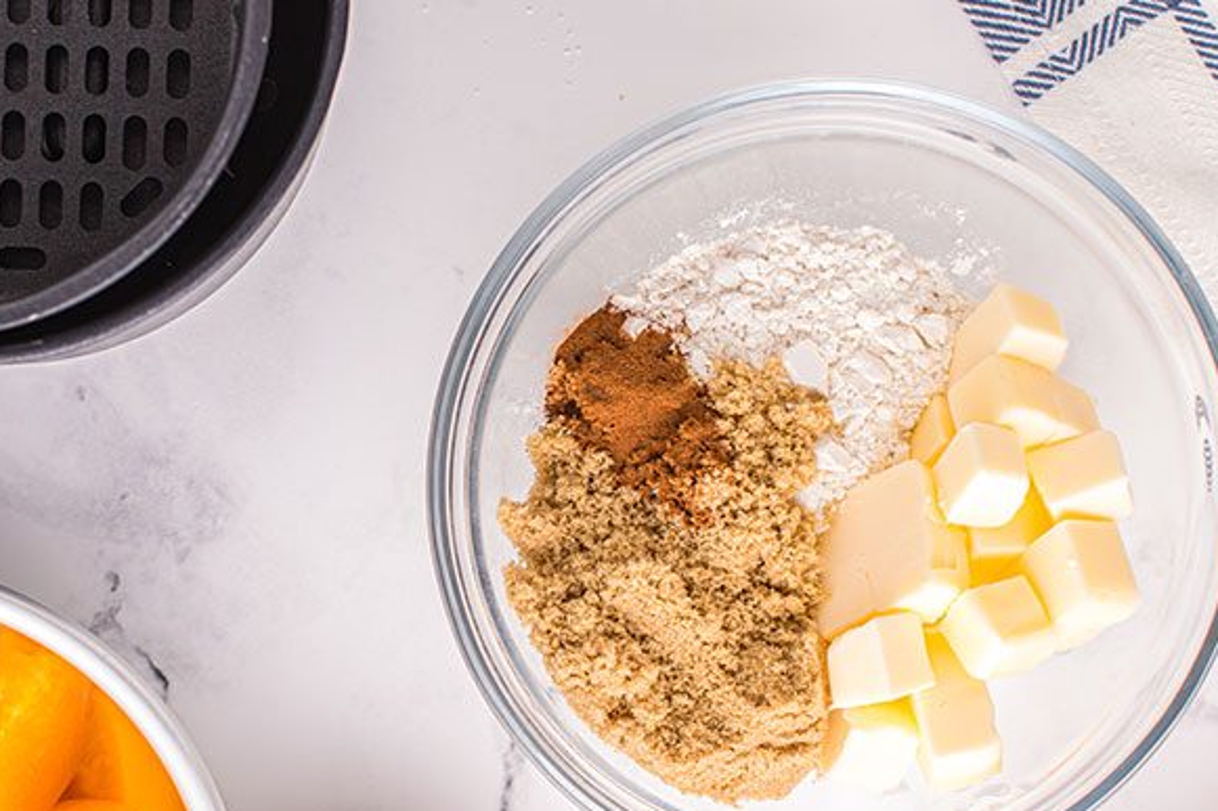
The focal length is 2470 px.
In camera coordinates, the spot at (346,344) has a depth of 0.607 m.
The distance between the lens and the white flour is 0.576 m.
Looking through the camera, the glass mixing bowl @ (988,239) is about 0.606 m away.
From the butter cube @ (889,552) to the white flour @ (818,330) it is 0.056 m.
